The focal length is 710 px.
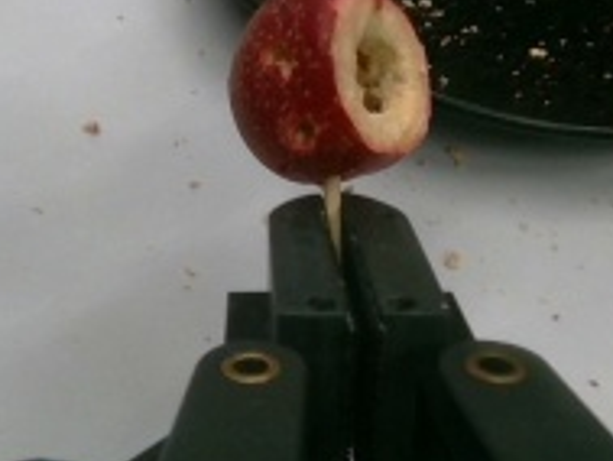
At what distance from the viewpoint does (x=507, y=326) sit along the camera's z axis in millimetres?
165

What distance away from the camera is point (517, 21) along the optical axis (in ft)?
0.737

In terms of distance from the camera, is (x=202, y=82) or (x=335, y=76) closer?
(x=335, y=76)

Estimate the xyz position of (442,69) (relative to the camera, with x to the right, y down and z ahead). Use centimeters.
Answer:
(3.7, -4.4, 19.3)

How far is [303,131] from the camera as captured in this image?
3.24 inches

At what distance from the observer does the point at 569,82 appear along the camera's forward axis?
7.96 inches

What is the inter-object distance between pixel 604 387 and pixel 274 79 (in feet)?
0.379

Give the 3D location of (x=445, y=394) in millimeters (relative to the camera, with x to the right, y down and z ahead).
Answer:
(13, 16, 70)

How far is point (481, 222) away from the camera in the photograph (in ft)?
0.599

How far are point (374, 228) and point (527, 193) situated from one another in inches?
4.38

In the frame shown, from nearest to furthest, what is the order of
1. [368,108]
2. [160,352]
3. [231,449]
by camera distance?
[231,449] → [368,108] → [160,352]

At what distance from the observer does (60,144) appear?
0.577ft

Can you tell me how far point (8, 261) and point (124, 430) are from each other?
0.048m

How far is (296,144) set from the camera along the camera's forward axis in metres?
0.084

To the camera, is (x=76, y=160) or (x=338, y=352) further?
(x=76, y=160)

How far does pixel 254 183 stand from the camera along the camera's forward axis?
0.585 feet
